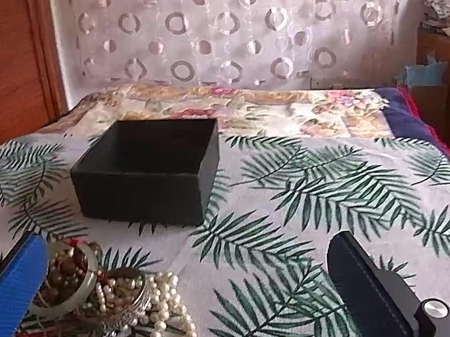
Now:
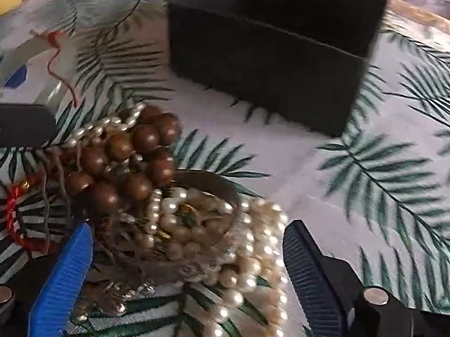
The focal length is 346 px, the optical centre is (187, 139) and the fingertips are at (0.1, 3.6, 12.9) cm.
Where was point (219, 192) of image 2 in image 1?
[135, 275]
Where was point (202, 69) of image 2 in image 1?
[102, 210]
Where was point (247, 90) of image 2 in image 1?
[135, 216]
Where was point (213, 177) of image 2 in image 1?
[129, 270]
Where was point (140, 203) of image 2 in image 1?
[91, 293]
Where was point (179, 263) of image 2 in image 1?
[122, 312]
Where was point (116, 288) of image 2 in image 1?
out of view
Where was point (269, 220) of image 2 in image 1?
[167, 281]
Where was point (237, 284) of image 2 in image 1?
[160, 318]
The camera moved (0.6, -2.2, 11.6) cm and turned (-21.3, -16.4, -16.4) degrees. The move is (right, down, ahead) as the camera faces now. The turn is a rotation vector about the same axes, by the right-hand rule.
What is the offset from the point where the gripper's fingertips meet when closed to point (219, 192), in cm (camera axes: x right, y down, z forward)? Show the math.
In image 1: (135, 275)
Lens distortion: too large to triangulate
Depth by eye ≈ 14.8 cm
Right of the camera = (x − centre x) × depth / focal length = (219 − 187) × 14.8 / 346 = 1.4 cm
Down from the camera = (y − centre y) × depth / focal length = (192 − 139) × 14.8 / 346 = 2.3 cm
Offset = (right, down, depth) − fingertips = (1.4, 2.3, 14.8) − (0.1, 3.6, 12.9) = (1.3, -1.3, 1.9) cm
If I closed now, would that point be between the fingertips? no
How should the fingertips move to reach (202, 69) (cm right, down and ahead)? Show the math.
In image 1: (102, 210)
Lens distortion: small
With the camera's turn undone = (102, 210) rotated by (21.3, 16.4, 16.4) degrees = (205, 68)
Parallax in x = 205 − 202 = 3 px, too small to triangulate
Depth by eye ≈ 22.1 cm
Right of the camera = (x − centre x) × depth / focal length = (202 − 187) × 22.1 / 346 = 1.0 cm
Down from the camera = (y − centre y) × depth / focal length = (69 − 139) × 22.1 / 346 = -4.5 cm
Offset = (right, down, depth) − fingertips = (1.0, -4.5, 22.1) − (0.1, 3.6, 12.9) = (0.9, -8.1, 9.2) cm
If I closed now, would that point be between the fingertips? no
